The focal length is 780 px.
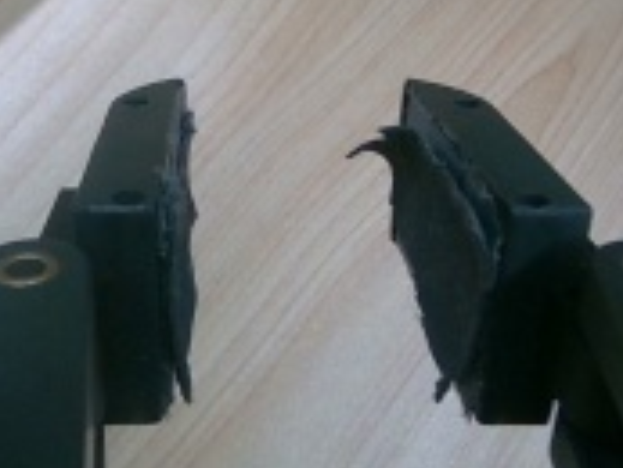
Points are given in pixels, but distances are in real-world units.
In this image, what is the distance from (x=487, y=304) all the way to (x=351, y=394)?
0.099m

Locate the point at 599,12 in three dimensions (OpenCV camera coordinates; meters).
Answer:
(0.081, -0.063, 0.225)

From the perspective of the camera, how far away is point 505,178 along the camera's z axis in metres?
0.083

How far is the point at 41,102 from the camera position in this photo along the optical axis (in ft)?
0.587

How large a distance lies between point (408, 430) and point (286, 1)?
110 mm

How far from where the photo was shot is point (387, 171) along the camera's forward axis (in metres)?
0.194

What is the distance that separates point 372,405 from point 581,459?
10.2 centimetres

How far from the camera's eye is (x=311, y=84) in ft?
0.647

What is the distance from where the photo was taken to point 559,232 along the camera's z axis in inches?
3.11

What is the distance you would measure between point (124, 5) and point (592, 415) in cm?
15.5

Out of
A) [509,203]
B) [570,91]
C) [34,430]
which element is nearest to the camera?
[34,430]

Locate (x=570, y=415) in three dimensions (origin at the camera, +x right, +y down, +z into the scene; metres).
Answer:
(0.025, 0.018, 0.082)

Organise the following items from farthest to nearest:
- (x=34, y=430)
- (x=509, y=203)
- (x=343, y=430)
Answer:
(x=343, y=430), (x=509, y=203), (x=34, y=430)

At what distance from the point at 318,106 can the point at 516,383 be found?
4.77 inches

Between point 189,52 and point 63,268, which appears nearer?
point 63,268

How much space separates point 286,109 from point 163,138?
0.108 metres

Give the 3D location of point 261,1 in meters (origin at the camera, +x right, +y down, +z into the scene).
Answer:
(-0.014, -0.061, 0.201)

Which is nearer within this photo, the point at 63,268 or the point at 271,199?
the point at 63,268

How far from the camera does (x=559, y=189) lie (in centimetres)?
8.2

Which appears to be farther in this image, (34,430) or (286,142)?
(286,142)

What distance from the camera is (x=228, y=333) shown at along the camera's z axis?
0.174 metres

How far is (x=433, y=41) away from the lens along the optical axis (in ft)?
0.689

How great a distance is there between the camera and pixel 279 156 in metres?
0.189
